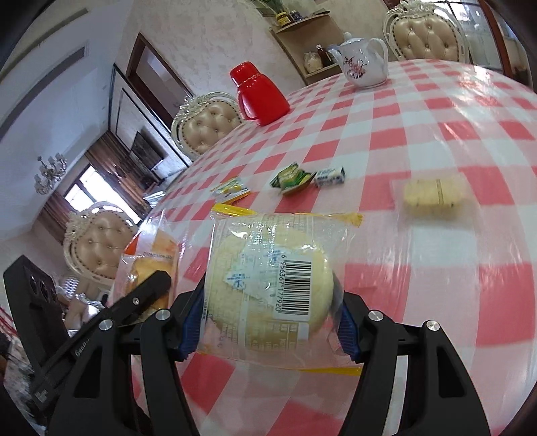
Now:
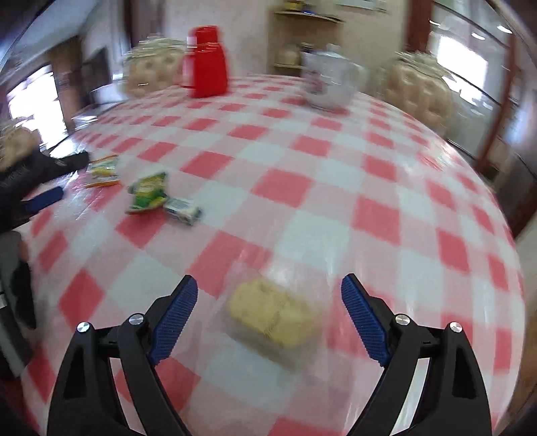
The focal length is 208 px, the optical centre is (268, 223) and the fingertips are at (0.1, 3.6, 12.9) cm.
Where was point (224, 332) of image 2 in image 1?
[411, 226]
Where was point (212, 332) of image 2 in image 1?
[403, 231]
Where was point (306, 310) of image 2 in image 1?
[454, 183]
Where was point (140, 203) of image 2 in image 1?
[291, 184]
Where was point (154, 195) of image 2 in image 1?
[299, 176]
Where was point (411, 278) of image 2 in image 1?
[500, 153]
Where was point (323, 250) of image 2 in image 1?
[439, 158]
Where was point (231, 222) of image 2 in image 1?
[369, 169]
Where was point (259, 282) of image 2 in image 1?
[415, 180]
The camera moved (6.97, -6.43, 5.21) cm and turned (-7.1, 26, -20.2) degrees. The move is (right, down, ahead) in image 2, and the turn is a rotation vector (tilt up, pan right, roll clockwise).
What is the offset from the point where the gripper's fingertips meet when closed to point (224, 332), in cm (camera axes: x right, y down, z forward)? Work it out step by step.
Same point in image 1: (411, 226)
Lens distortion: large, but it has little effect on this depth
Corrected for the turn = (411, 226) rotated by (7.1, -26, 20.2) degrees = (297, 228)
Shift in y = 228 − 332 = -104 px
Pixels from centre = 228 − 223 = 5 px
Depth = (focal length × move down − pixels from centre × move ahead) / shift = (208 × (-6.43) − 5 × 5.21) / (-104) = (-1337.44 − 26.05) / (-104) = -1363.49 / (-104) = 13.1 cm
Right of the camera ≈ -3.2 cm
Down from the camera ≈ 7.7 cm
From the fingertips = (right, down, depth) − fingertips = (-3.2, 7.7, 13.1) − (0.1, 3.6, 12.9) = (-3.3, 4.1, 0.2) cm
If I closed now, would that point be between the fingertips? no
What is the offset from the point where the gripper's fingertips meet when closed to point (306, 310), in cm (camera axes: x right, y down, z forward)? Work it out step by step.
Same point in image 1: (454, 183)
Lens distortion: large, but it has little effect on this depth
Corrected for the turn = (454, 183) rotated by (7.1, -26, 20.2) degrees = (335, 207)
Shift in y = 207 − 310 = -103 px
Pixels from centre = 207 − 223 = -16 px
Depth = (focal length × move down − pixels from centre × move ahead) / shift = (208 × (-6.43) − (-16) × 5.21) / (-103) = (-1337.44 − (-83.36)) / (-103) = -1254.08 / (-103) = 12.2 cm
Right of the camera ≈ 2.4 cm
Down from the camera ≈ 5.5 cm
From the fingertips = (right, down, depth) − fingertips = (2.4, 5.5, 12.2) − (0.1, 3.6, 12.9) = (2.3, 1.9, -0.7) cm
If I closed now, would that point be between the fingertips? maybe
